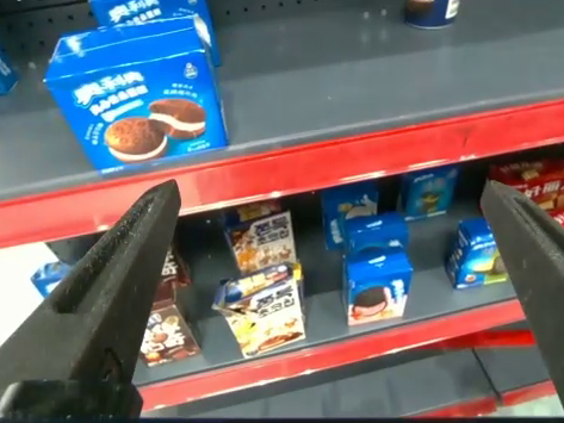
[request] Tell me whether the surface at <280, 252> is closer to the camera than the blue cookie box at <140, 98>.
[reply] No
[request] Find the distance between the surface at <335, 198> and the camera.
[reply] ~67.5 cm
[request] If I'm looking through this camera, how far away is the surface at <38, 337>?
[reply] ~7.2 cm
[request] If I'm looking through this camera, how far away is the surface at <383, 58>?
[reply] ~42.1 cm
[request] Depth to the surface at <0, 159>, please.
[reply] ~35.8 cm
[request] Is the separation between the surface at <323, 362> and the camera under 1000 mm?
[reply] Yes
